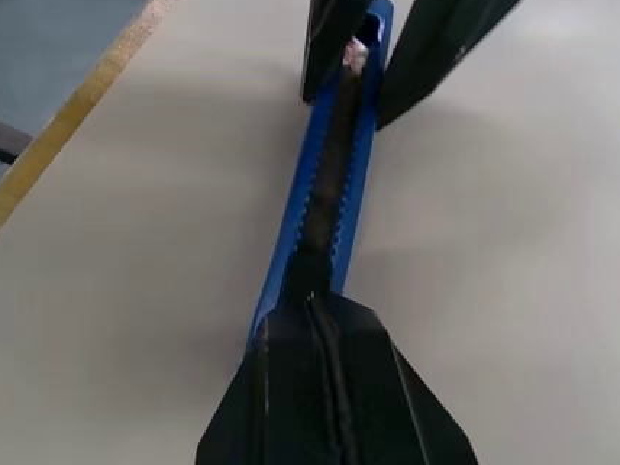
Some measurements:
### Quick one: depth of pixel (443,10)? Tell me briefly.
Maybe 111 millimeters.

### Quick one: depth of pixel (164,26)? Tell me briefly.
Maybe 142 millimeters.

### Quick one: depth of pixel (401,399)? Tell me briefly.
Maybe 66 millimeters.

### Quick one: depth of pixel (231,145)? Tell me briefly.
Maybe 131 millimeters.

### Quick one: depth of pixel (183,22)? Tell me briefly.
Maybe 144 millimeters.

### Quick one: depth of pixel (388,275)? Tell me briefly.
Maybe 124 millimeters.

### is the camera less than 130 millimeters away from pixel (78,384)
yes

